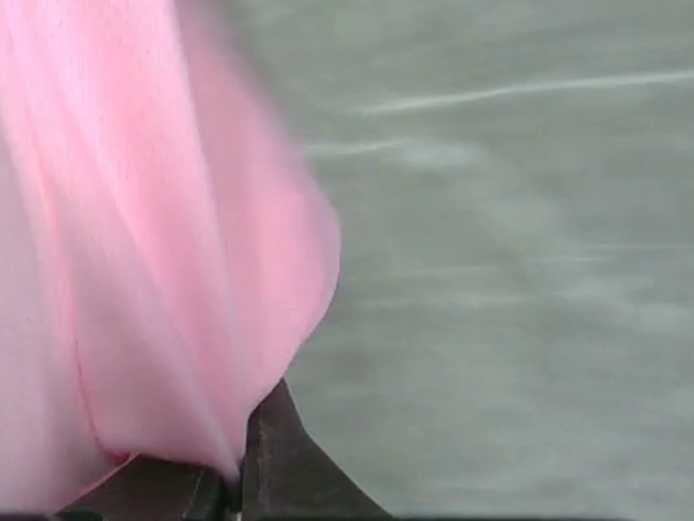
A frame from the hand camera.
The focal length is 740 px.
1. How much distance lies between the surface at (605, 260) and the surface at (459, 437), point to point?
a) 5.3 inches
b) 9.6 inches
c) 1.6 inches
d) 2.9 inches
a
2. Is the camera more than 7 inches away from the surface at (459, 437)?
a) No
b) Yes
b
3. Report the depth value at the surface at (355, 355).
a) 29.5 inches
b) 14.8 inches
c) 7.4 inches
b
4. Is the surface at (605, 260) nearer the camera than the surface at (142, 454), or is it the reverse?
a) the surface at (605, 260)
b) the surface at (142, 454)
b
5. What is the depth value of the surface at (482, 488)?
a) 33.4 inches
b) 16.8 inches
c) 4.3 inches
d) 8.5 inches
b
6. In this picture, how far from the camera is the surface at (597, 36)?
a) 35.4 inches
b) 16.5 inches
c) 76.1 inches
b
